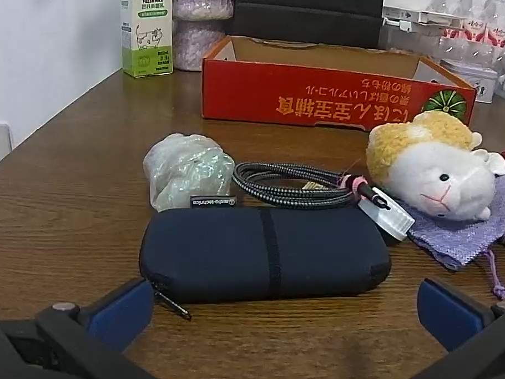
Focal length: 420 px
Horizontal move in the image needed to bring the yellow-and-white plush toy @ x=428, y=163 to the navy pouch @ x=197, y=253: left.
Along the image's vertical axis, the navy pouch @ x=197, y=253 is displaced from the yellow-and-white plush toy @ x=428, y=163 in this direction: down.
